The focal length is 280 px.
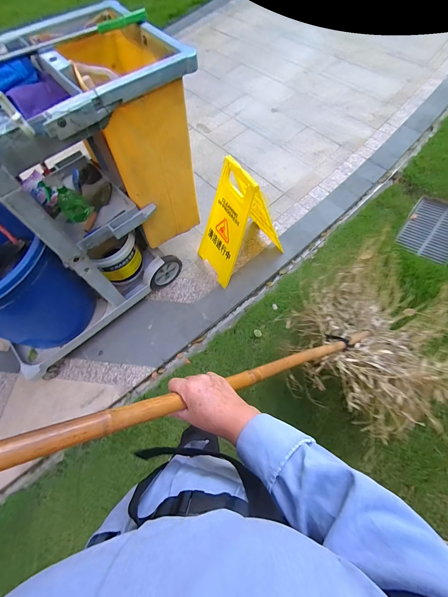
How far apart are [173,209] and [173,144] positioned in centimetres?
27.2

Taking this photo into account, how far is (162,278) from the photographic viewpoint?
1.483 m

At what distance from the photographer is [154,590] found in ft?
0.514

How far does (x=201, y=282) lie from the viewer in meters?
1.549

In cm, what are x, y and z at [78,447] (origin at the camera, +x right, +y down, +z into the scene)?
(-63.1, 64.7, 121.2)

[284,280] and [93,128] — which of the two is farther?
[284,280]

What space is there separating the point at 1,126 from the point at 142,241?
0.776m

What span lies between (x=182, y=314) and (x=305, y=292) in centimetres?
65.2

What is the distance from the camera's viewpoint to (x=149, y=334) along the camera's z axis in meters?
1.402

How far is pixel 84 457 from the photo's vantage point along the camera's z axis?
3.914 ft

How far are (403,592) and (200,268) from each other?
4.862ft

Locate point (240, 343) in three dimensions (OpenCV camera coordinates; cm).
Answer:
(7.8, 21.7, 134.9)

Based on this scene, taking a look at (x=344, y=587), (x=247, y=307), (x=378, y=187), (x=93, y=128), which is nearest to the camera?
(x=344, y=587)

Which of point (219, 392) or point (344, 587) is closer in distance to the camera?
point (344, 587)

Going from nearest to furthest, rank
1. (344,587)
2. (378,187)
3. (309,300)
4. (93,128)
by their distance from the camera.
(344,587) < (93,128) < (309,300) < (378,187)

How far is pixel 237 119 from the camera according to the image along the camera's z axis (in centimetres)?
248.6

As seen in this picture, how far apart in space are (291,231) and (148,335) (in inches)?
41.26

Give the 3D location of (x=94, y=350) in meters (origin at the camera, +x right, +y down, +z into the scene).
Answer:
(-0.639, 0.259, 1.377)

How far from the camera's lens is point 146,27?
960 mm

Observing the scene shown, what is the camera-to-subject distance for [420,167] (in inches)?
77.59

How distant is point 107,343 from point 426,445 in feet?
4.680

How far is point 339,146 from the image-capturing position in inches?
83.51

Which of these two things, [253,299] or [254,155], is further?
[254,155]
